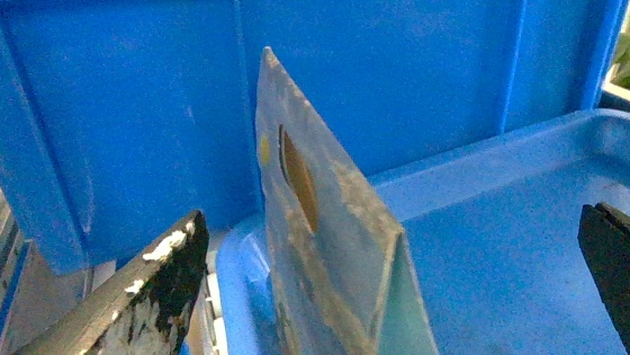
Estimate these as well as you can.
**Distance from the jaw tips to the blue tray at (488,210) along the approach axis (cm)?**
17.9 cm.

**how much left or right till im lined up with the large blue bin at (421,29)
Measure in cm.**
3.4 cm right.

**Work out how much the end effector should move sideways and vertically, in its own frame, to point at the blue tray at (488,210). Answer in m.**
0.087 m right, 0.155 m down.

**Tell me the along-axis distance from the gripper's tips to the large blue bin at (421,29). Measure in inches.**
8.5 in.

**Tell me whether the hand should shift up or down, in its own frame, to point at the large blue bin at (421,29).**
Down.

